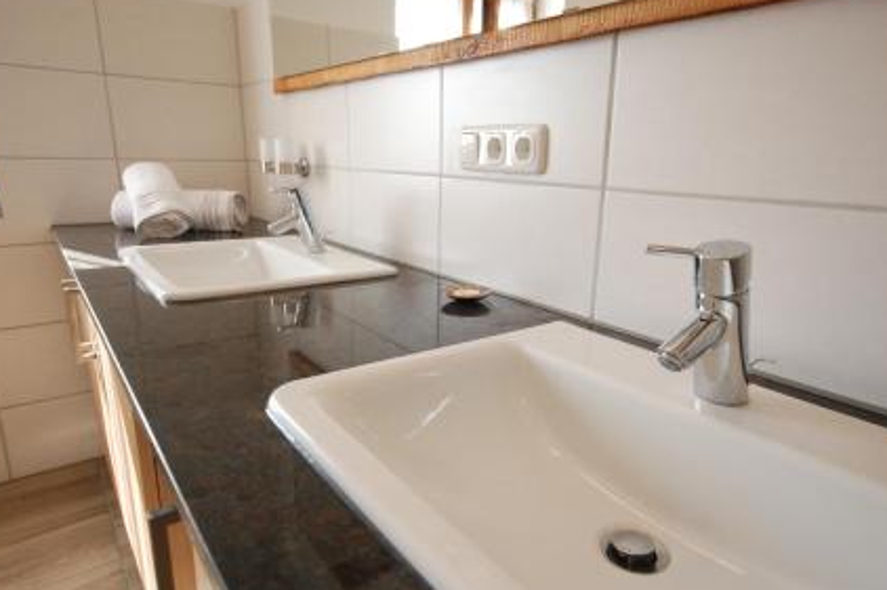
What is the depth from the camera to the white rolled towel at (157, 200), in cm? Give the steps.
Edge pixels: (143, 161), (166, 239)
Actual span across the line of sight ≈ 19.1 cm
Apparent span = √((166 − 143)² + (239 − 161)²) = 81 px
Focal length ≈ 540 px
Distance = focal length × actual span ÷ apparent span = 540 × 19.1 ÷ 81 = 127.3 cm
